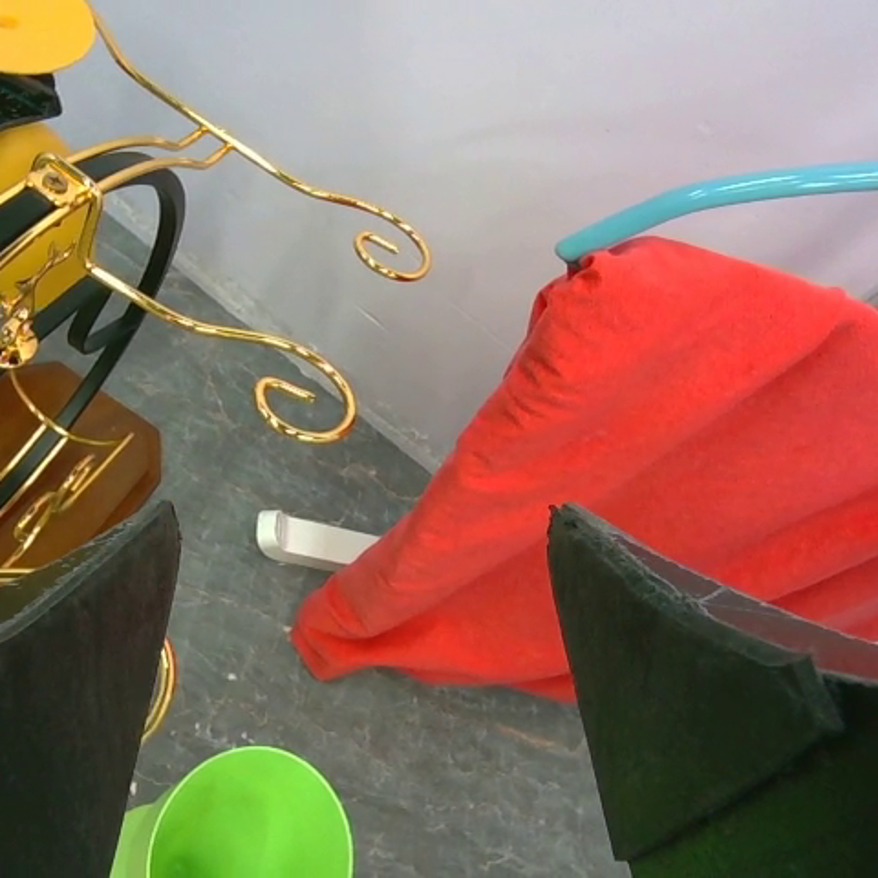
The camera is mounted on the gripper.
How far forward of the tool tip is the red cloth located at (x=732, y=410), along the tool axis? Roughly is fine. Say it as you would aloud. One hundred twenty millimetres.
Gripper needs to go left or right to reach the red cloth? Right.
